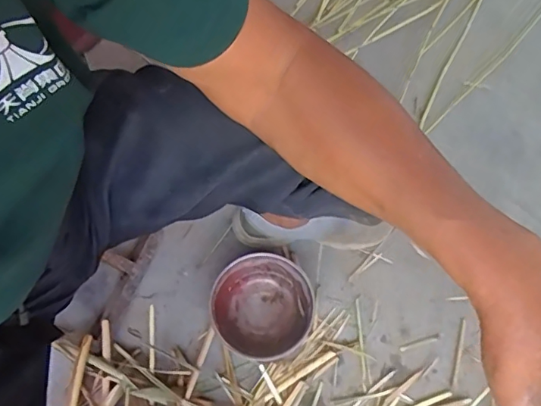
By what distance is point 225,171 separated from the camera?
446 millimetres

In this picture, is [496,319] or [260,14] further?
[260,14]

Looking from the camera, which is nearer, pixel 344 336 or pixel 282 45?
pixel 282 45

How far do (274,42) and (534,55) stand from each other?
0.963m

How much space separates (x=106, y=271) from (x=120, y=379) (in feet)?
0.629

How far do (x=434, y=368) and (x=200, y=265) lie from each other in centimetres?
42.1

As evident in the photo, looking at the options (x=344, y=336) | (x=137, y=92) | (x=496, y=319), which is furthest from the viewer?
(x=344, y=336)

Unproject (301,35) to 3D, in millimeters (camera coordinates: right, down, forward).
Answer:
(21, -117, 346)

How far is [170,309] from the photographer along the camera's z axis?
832 mm

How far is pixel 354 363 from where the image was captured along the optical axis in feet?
2.607

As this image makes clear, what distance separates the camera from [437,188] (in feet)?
1.015

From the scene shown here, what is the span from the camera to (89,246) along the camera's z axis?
20.65 inches

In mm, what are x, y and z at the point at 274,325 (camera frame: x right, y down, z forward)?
(7, 202, 813)

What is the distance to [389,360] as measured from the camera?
31.46 inches

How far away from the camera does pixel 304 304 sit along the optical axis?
0.815 metres

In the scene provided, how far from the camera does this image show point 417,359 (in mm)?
799

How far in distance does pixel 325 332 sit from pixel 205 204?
37.7 centimetres

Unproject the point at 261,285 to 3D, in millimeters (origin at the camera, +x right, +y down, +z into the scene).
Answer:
(-15, 139, 837)

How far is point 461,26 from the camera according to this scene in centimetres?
109.5

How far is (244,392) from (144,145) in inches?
18.68

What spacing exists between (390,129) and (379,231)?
0.522 metres

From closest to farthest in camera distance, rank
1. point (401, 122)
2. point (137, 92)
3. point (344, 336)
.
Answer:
point (401, 122), point (137, 92), point (344, 336)
